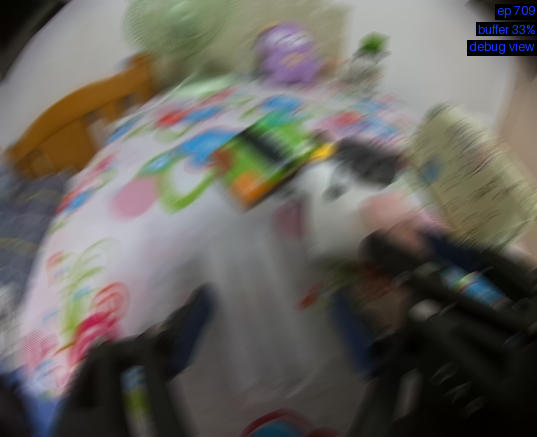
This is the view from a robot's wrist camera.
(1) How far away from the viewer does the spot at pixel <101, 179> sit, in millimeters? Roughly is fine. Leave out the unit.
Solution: 189
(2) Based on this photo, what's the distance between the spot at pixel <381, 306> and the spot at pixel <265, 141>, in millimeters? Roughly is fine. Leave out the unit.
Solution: 146
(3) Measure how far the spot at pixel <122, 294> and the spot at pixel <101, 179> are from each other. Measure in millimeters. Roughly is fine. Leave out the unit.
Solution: 172
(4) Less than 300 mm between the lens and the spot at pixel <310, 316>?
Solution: Yes
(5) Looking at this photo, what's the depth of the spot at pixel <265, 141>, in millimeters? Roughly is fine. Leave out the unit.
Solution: 147
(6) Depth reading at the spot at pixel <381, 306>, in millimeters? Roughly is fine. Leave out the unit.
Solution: 120
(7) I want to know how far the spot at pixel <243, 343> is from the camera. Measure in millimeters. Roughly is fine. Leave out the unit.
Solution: 107
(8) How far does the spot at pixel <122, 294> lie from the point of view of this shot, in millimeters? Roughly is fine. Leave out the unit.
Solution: 117
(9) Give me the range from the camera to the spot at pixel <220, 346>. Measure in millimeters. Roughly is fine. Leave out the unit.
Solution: 104
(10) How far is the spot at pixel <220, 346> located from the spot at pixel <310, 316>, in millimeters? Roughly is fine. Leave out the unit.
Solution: 57
